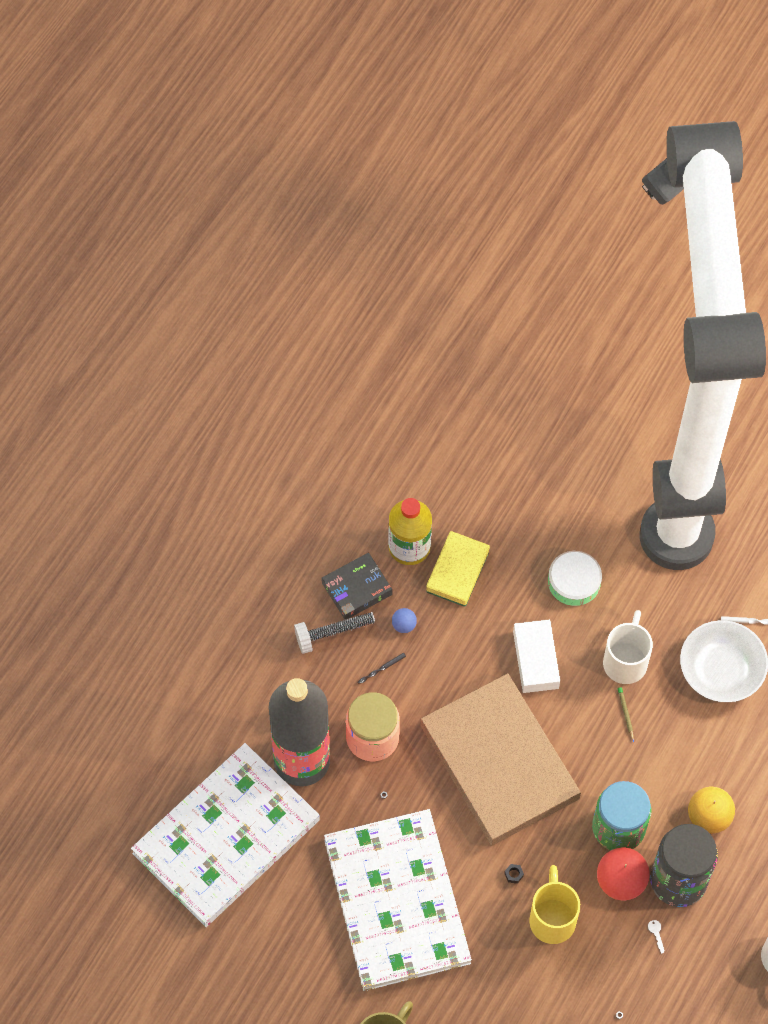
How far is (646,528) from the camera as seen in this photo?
4.254 m

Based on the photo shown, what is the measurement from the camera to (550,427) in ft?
14.333

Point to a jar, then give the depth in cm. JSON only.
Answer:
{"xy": [372, 727], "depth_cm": 403.9}

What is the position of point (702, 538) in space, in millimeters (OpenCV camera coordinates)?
(513, 43, 4247)

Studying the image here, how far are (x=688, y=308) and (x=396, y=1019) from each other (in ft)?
4.384

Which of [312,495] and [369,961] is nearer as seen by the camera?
[369,961]

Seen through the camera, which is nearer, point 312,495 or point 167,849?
point 167,849

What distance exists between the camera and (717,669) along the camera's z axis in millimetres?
4185

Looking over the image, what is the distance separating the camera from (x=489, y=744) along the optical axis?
4.099 m

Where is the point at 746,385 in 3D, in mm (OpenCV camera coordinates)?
(605, -211, 4403)

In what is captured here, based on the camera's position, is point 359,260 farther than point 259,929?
Yes

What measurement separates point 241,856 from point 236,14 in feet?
5.159

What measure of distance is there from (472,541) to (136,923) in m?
0.814

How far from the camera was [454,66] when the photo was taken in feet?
15.317

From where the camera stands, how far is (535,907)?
401.3 cm

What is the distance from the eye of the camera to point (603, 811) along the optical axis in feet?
13.040

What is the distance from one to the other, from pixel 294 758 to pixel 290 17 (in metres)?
1.449

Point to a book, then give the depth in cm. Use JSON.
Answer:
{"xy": [397, 900], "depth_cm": 400.4}

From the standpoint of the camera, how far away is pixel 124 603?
423.3cm
